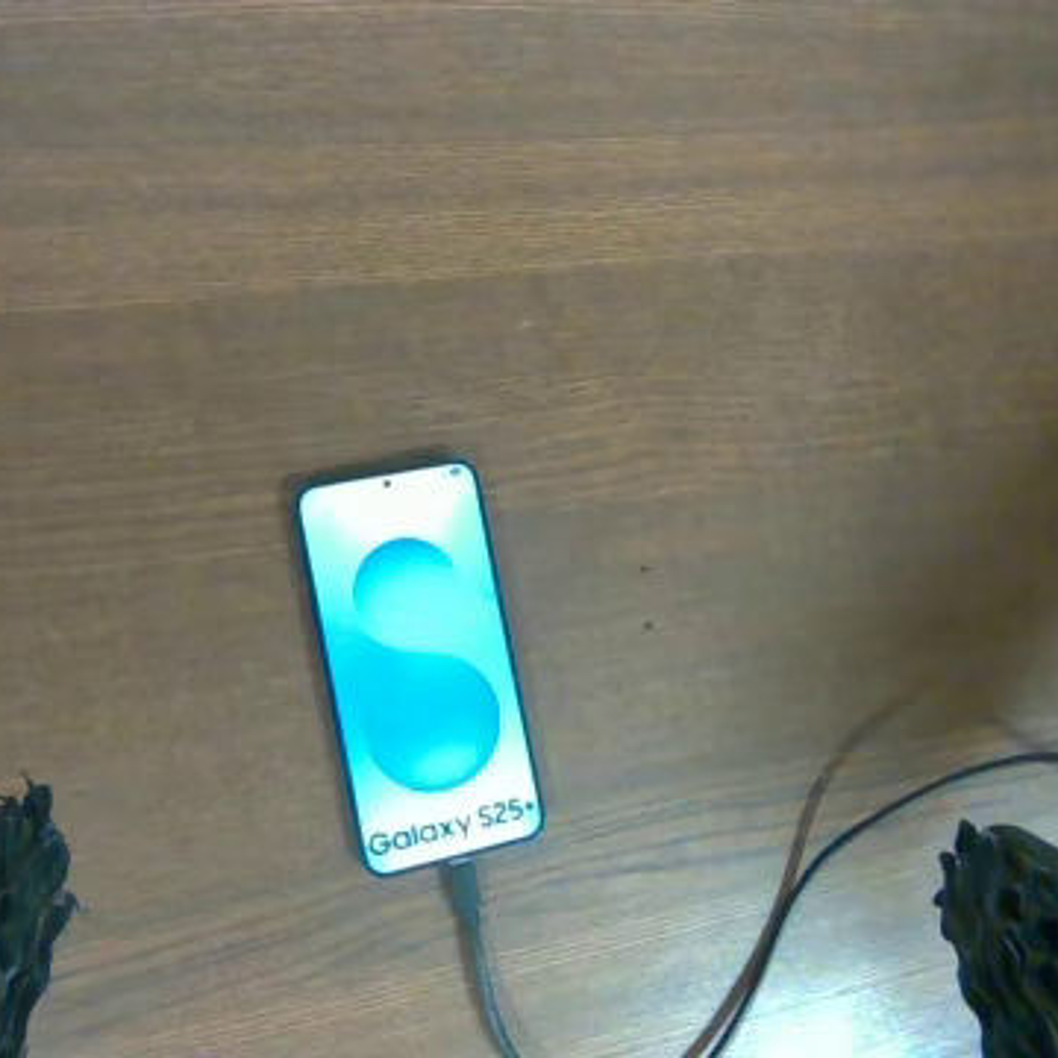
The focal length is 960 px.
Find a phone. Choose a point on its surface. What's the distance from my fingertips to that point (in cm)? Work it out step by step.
Where the fingertips would meet: at (515, 869), depth ~ 9.5 cm
Phone: at (395, 527), depth ~ 38.5 cm
Forward = object depth - fingertip depth = 38.5 - 9.5 = 29.0 cm
Right of the fingertips ~ -5.1 cm
Down from the fingertips ~ -3.5 cm
Total distance = sqrt(forward**2 + right**2 + down**2) = sqrt(29.0**2 + (-5.1)**2 + (-3.5)**2) = 29.7 cm
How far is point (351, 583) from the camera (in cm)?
38.0
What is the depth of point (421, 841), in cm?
37.9
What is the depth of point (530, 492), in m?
0.41
